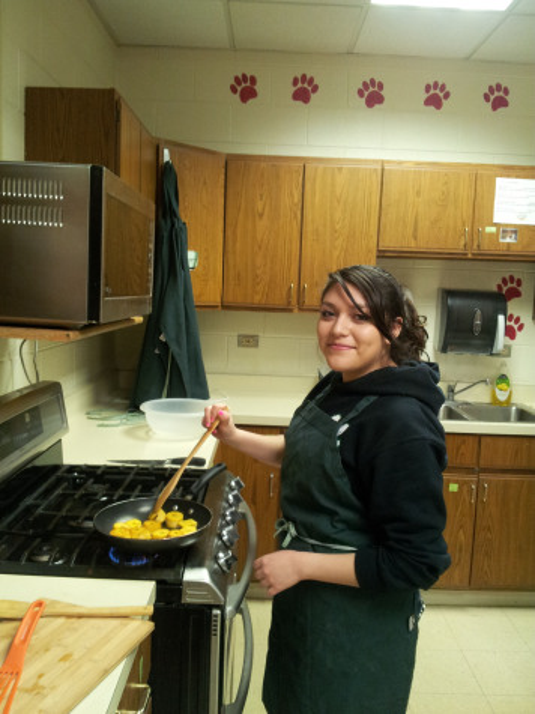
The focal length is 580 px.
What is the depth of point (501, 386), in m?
3.154
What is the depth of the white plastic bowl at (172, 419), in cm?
218.6
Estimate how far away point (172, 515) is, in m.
1.319
